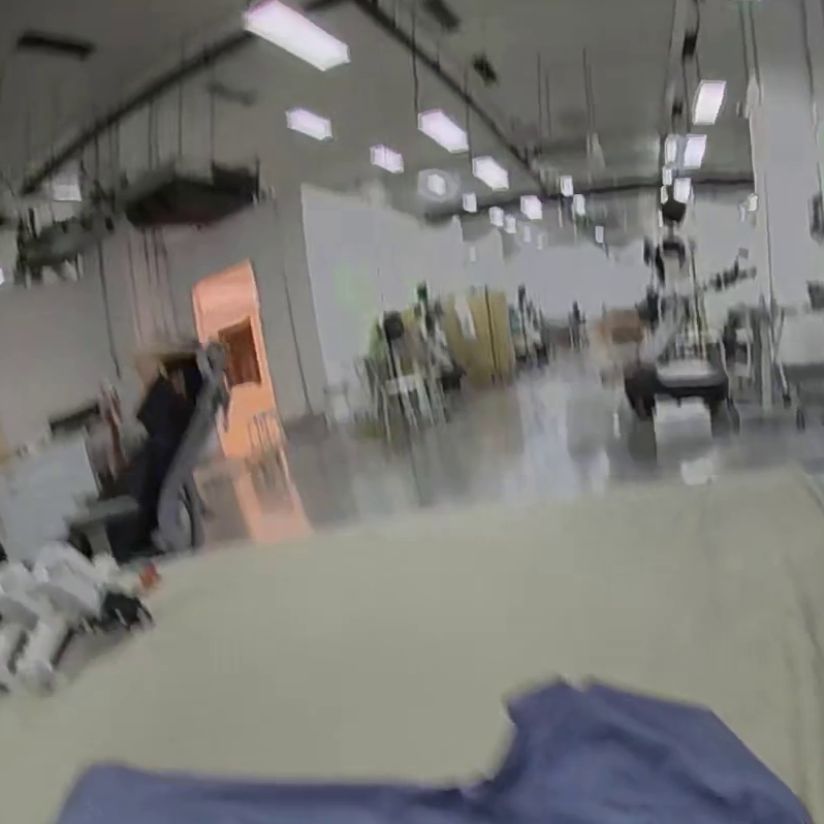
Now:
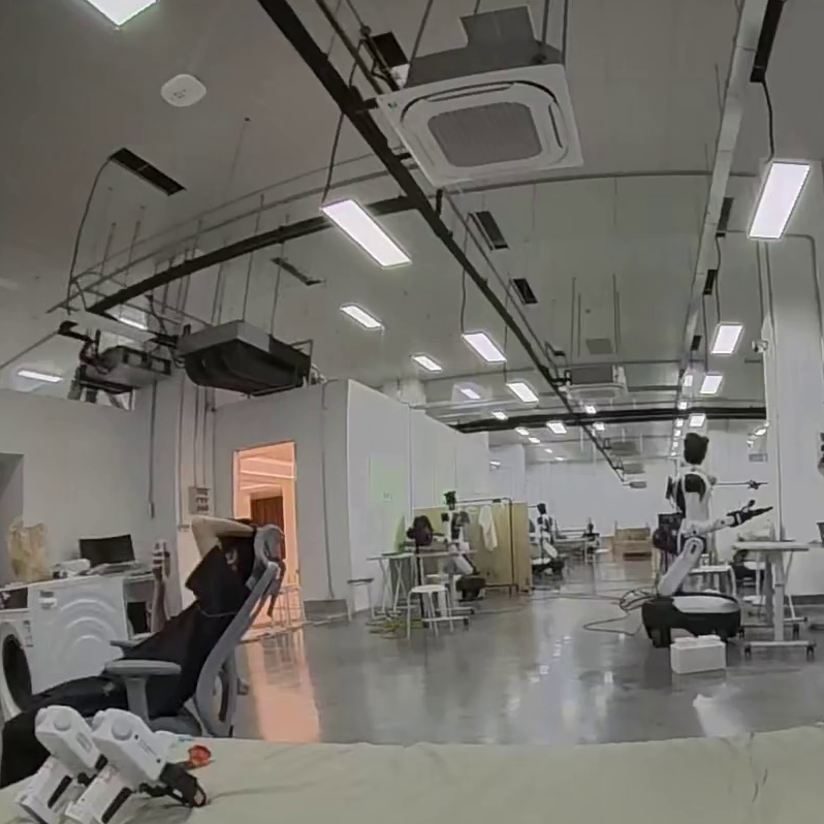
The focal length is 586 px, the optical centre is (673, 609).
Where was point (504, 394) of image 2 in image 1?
[472, 181]
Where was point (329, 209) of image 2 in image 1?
[255, 16]
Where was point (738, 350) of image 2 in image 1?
[723, 115]
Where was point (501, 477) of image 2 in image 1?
[478, 268]
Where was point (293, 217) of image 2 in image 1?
[218, 36]
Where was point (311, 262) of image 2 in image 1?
[244, 78]
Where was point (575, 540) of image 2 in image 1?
[560, 324]
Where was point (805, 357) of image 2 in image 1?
[795, 119]
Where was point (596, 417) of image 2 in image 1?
[574, 196]
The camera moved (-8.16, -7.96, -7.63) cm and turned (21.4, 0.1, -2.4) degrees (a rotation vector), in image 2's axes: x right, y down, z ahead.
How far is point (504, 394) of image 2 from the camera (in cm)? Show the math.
Same point in image 1: (472, 181)
Lens distortion: too large to triangulate
Estimated depth ≈ 743.4 cm
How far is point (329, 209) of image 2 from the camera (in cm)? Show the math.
Same point in image 1: (255, 16)
Lens distortion: too large to triangulate
Estimated depth ≈ 312.7 cm
